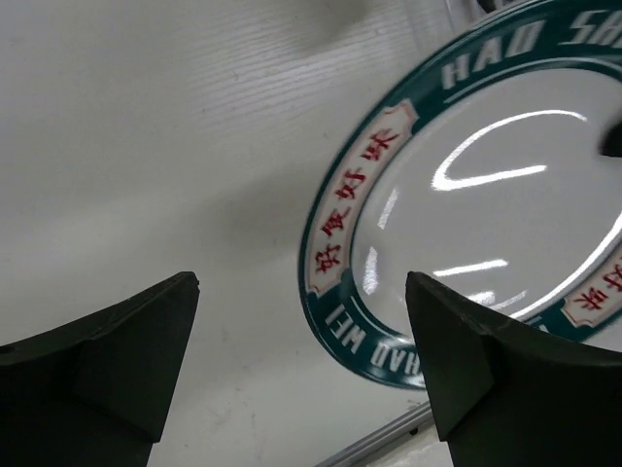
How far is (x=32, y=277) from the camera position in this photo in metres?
0.253

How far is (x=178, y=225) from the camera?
270 mm

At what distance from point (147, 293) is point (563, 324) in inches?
7.86

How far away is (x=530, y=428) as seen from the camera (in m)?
0.067

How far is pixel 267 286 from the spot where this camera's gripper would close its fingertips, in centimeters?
16.0

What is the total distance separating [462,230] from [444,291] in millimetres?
54

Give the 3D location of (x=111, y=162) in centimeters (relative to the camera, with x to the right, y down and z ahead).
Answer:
(-13.4, -5.0, 25.0)

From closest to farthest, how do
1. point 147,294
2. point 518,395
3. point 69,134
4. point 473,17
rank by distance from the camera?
point 518,395, point 147,294, point 69,134, point 473,17

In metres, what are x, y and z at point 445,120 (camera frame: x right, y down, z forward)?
(0.044, -0.040, 0.127)

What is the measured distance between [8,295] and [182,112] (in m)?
0.169

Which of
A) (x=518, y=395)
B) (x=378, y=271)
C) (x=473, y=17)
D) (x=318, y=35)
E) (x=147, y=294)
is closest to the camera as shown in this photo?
(x=518, y=395)

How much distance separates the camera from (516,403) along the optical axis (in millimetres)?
69

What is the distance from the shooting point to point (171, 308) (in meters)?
0.125

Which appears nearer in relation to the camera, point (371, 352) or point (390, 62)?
point (371, 352)

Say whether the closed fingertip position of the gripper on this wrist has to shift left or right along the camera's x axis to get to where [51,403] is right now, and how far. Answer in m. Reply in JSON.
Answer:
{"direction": "left", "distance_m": 0.042}

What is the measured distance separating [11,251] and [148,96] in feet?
0.444

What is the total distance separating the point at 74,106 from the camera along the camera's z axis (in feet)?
0.801

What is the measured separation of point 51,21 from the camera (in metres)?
0.233

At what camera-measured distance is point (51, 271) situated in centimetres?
25.3

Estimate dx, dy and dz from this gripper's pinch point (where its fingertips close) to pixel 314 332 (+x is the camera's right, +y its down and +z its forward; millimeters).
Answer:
(6, 22, 8)

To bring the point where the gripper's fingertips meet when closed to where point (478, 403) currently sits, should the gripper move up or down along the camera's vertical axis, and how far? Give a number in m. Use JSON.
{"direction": "down", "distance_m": 0.021}

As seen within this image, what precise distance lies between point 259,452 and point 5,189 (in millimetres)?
281

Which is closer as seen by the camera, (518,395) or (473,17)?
(518,395)

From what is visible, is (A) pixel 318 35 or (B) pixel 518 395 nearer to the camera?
(B) pixel 518 395

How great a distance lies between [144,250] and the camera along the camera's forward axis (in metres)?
0.266

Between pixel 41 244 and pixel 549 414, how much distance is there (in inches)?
11.33

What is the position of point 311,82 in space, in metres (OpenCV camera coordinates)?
(-0.002, -0.118, 0.285)
